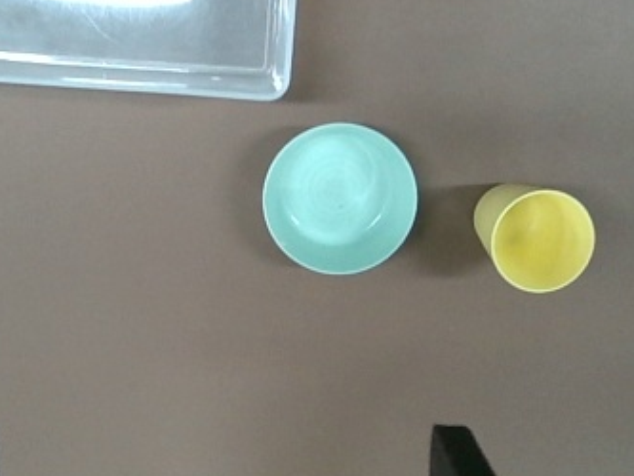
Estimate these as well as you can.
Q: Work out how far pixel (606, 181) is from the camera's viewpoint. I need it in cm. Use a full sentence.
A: Pixel (606, 181) appears at a camera distance of 63.2 centimeters.
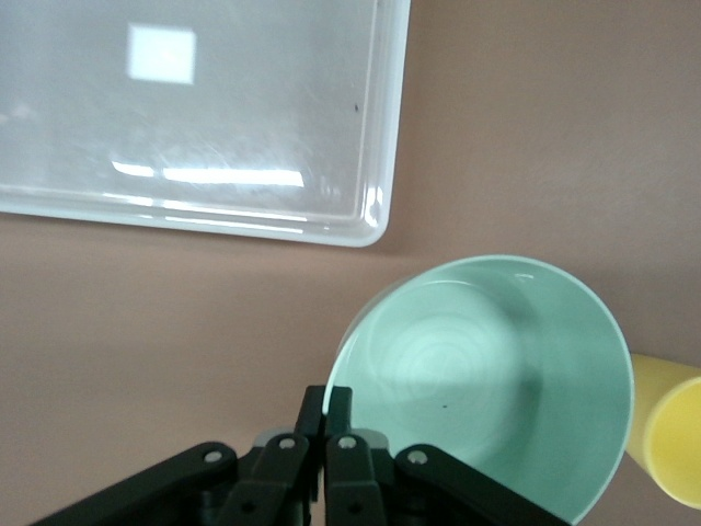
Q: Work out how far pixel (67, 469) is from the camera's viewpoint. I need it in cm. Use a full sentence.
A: Pixel (67, 469) appears at a camera distance of 32.4 centimeters.
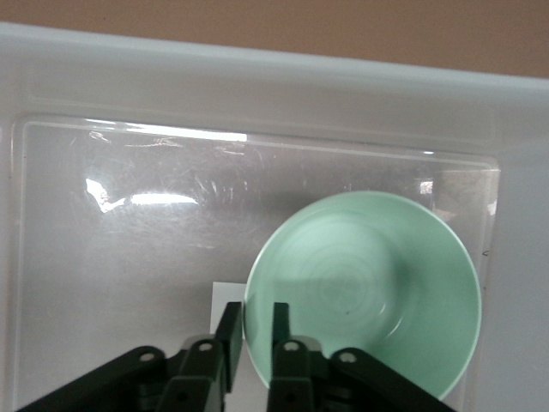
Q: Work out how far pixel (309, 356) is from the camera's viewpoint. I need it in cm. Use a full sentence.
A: Pixel (309, 356) appears at a camera distance of 11.4 centimeters.
